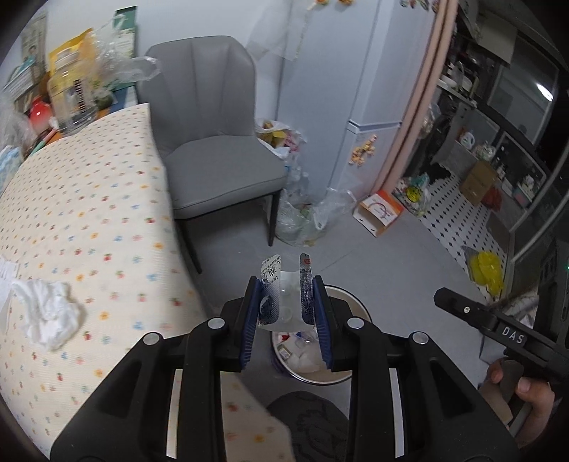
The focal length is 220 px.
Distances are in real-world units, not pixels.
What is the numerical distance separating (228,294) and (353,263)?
62.7cm

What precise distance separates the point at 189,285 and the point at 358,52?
2.944 feet

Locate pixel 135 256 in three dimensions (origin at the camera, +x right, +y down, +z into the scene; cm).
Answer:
(-12.7, 2.4, 15.5)

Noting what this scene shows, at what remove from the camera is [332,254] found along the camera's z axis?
109.0 centimetres

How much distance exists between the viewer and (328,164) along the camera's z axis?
3.323 ft

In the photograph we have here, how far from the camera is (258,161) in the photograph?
767mm

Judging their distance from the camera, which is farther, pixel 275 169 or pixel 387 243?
pixel 387 243

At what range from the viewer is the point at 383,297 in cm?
96.4

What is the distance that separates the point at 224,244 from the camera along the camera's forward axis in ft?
3.417

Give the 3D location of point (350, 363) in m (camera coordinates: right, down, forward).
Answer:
(0.023, 0.046, 0.062)

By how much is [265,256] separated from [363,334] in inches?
38.61

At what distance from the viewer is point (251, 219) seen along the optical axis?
115.8 cm

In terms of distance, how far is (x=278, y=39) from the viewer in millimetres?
768

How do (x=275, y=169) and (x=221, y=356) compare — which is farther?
(x=275, y=169)

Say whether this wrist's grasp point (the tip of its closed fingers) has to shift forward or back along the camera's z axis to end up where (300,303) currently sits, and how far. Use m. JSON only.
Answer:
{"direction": "back", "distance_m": 0.021}

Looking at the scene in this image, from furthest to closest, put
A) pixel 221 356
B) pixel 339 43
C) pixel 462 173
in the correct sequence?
1. pixel 462 173
2. pixel 339 43
3. pixel 221 356

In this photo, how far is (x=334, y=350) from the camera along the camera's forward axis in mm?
65

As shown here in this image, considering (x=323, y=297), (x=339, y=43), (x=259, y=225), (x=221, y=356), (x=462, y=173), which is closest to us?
(x=221, y=356)

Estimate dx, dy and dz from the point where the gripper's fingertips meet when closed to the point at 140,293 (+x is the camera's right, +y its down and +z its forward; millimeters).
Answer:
(-110, 16, 6)

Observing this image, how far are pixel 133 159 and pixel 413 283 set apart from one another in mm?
1285

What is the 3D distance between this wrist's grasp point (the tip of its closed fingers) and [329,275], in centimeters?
92.9

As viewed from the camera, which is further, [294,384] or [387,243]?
[387,243]

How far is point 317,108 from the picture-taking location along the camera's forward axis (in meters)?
0.903

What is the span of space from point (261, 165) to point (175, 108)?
0.432m

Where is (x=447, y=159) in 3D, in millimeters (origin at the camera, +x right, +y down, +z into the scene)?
(2068, -869, 2107)

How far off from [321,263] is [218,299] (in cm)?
51.4

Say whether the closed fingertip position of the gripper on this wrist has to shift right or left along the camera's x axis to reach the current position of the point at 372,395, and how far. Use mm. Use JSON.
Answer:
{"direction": "right", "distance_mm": 24}
